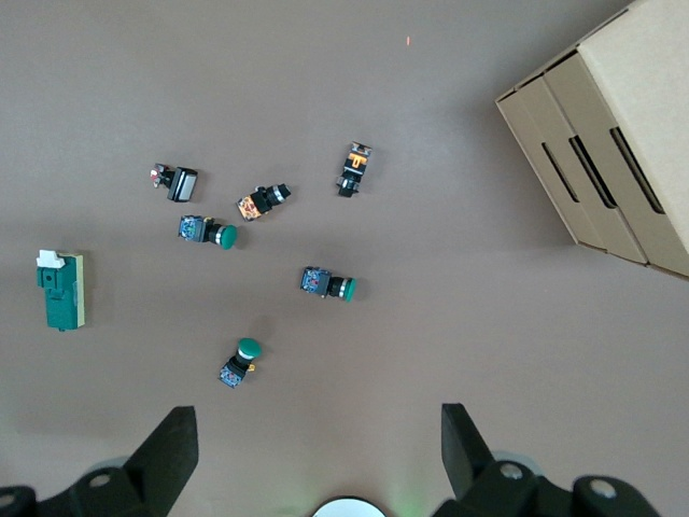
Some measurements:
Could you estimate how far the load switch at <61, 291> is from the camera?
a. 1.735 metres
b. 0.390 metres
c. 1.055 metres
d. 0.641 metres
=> d
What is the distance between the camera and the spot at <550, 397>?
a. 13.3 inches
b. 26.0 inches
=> b
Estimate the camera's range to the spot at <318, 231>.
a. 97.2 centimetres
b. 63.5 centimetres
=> b
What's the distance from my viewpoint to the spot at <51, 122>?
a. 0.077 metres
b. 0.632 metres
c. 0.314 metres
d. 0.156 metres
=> b
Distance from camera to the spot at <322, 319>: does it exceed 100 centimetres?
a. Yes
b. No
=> b
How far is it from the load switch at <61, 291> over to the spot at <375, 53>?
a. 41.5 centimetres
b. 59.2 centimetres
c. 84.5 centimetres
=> b
